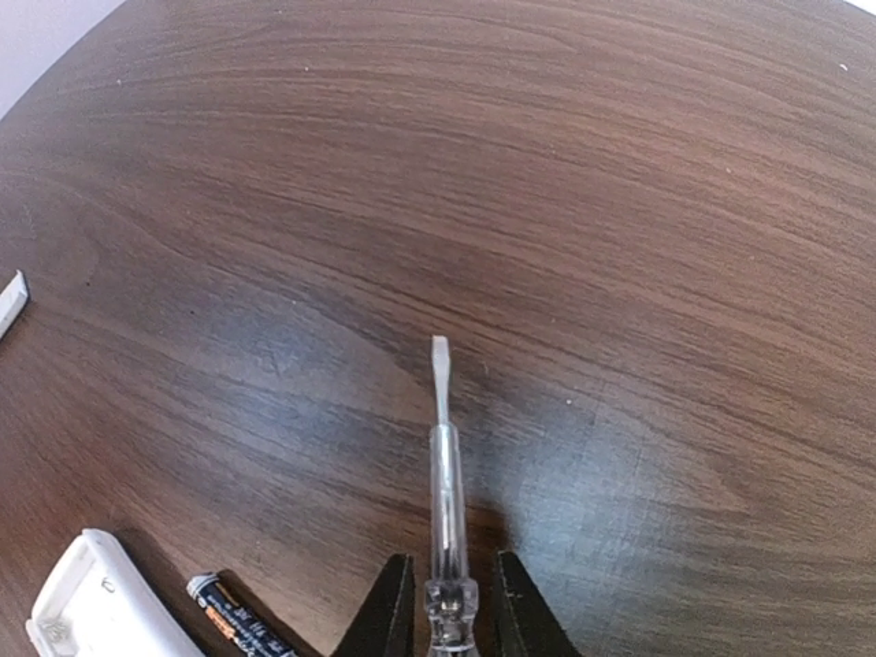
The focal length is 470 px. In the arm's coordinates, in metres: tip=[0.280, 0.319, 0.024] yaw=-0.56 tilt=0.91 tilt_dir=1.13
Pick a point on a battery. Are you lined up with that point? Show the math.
Battery: at (233, 616)
Where the gripper would land, going straight down: (458, 572)
Gap right in the picture ≈ -0.060 m
Gap up in the picture ≈ -0.017 m
Picture right, in the arm's axes = (cos(yaw), sin(yaw)) = (cos(-0.56), sin(-0.56)) = (0.847, -0.531)
Picture up, in the arm's axes = (-sin(yaw), cos(yaw)) = (0.531, 0.847)
Move = gap right · picture right + gap up · picture up = -0.060 · (0.847, -0.531) + (-0.017) · (0.531, 0.847) = (-0.060, 0.017) m
Target = tip + move = (0.280, 0.319) + (-0.060, 0.017) = (0.220, 0.336) m
Distance to move = √((-0.060)² + 0.017²) = 0.062 m
Lined up (within 0.02 m)? 0.062 ≥ 0.02, so no
